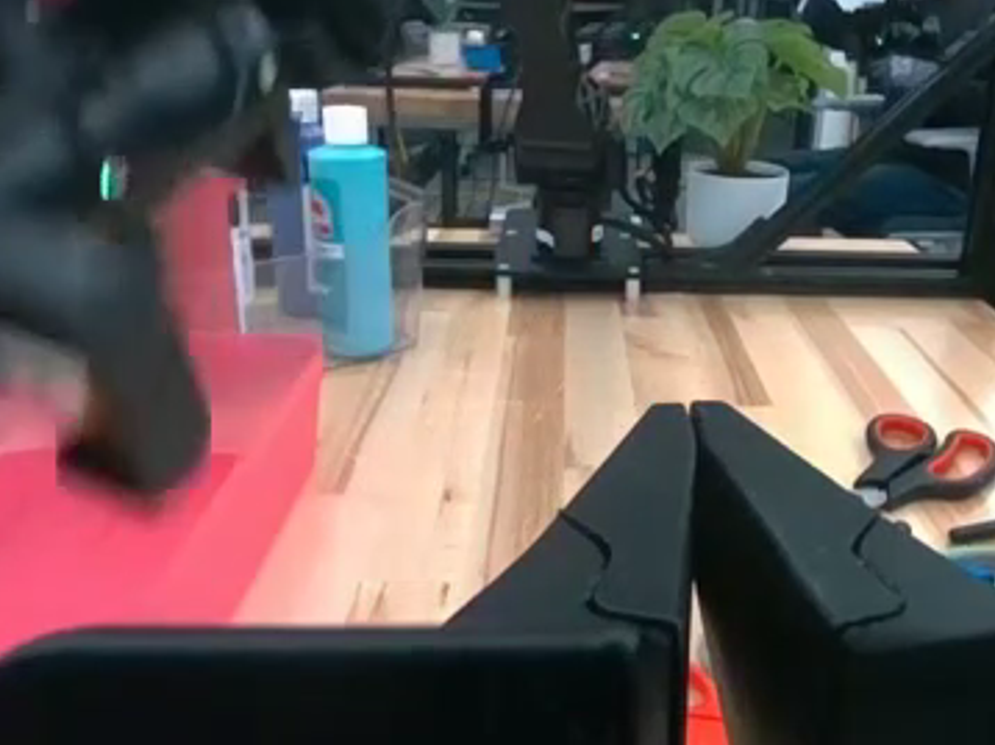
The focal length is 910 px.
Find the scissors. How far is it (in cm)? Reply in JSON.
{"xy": [918, 462], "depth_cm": 50.3}
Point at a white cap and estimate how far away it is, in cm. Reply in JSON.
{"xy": [343, 120], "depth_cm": 59.5}
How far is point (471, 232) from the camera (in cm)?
85.6
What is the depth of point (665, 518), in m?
0.075
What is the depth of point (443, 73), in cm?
226.2
